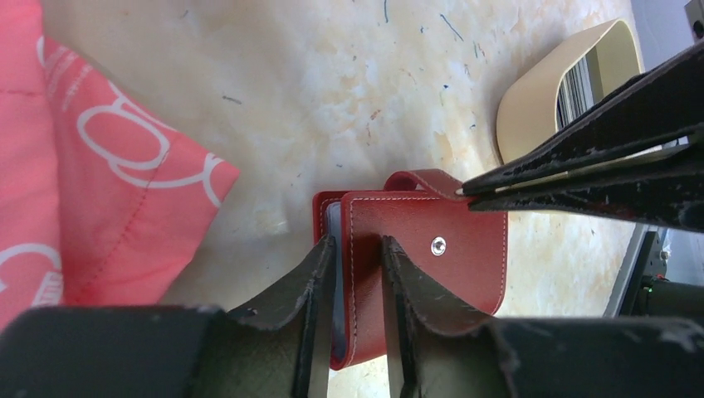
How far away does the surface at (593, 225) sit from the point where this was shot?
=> 35.8 centimeters
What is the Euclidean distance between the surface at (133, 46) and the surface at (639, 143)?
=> 15.3 centimeters
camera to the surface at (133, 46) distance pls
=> 11.7 centimeters
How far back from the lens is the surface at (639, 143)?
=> 9.0 centimeters
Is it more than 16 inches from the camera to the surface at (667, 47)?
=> yes
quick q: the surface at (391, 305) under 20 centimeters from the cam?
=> yes
